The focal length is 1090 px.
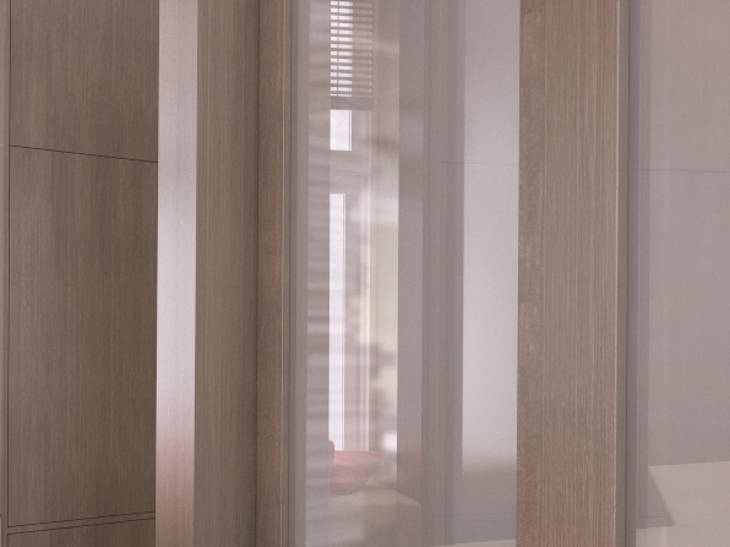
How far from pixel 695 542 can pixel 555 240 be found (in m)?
0.30

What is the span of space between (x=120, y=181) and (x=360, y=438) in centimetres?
270

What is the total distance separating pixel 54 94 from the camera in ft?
12.5

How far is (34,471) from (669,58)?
3.20m

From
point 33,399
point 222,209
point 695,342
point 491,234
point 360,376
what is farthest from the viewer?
point 33,399

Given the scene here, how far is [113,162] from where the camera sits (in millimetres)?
3947

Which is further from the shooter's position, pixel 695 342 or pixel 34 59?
pixel 34 59

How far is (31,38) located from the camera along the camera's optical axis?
376 centimetres

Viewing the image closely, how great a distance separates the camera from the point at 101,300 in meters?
3.89

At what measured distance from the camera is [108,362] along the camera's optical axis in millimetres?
3896

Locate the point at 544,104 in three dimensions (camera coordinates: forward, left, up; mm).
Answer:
(1134, -180, 170)

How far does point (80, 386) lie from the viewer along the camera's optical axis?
3816 millimetres

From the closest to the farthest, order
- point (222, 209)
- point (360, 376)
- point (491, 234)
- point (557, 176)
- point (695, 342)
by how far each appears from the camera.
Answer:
point (695, 342)
point (557, 176)
point (491, 234)
point (360, 376)
point (222, 209)

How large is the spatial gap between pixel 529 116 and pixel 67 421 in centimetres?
297

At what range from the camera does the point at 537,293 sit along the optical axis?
3.72 feet

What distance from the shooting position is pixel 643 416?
0.95 metres

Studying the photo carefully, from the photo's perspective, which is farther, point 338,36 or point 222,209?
point 222,209

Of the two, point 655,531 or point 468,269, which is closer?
point 655,531

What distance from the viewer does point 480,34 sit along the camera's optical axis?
4.14 feet

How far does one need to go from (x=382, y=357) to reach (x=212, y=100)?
0.57 metres

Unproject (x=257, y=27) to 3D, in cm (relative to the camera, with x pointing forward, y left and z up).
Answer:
(180, 18, 40)

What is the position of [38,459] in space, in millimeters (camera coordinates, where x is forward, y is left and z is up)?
(3695, 1142, -651)

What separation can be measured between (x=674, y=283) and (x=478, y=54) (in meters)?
0.44
